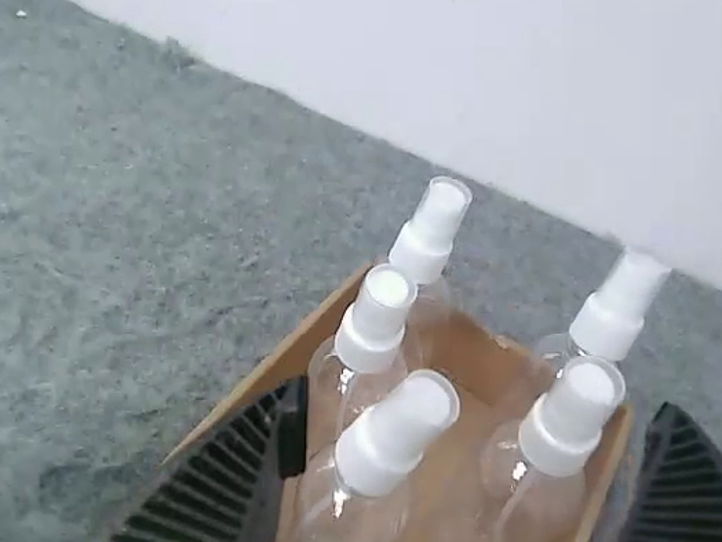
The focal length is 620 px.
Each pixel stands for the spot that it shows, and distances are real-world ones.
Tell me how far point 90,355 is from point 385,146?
1.014 ft

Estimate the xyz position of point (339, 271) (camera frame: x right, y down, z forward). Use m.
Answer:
(-0.015, 0.000, 0.434)

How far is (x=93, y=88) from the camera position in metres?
0.545

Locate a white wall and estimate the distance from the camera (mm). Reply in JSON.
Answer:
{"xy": [543, 61], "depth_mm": 459}

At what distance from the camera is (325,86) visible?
22.15 inches

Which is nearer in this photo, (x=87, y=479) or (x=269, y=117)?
(x=87, y=479)

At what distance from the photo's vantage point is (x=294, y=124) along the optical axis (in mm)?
556

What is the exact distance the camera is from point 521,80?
0.475 meters

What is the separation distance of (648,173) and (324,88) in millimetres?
285

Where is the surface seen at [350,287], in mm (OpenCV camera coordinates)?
(-6, 9, 344)

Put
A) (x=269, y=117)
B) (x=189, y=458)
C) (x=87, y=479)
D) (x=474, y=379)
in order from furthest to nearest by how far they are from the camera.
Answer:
1. (x=269, y=117)
2. (x=474, y=379)
3. (x=87, y=479)
4. (x=189, y=458)

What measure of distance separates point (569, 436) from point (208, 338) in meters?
0.231

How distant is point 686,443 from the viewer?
0.318 ft

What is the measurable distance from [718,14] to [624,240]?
0.183 m

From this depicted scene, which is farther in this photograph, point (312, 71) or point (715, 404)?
point (312, 71)

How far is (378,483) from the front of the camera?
0.601ft

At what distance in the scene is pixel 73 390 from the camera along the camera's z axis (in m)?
0.336

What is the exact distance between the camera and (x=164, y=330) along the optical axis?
14.71 inches
